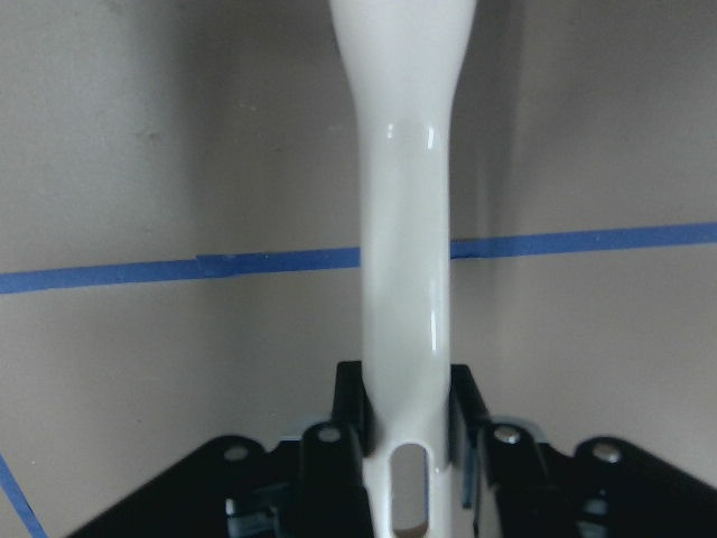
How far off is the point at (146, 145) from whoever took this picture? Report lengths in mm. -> 202mm.
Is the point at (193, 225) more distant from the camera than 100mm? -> Yes.
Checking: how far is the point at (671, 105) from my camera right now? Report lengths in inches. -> 7.8in.
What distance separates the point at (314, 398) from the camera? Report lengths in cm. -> 26.6cm.
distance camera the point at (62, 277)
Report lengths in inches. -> 9.1in.
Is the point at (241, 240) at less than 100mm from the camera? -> No.
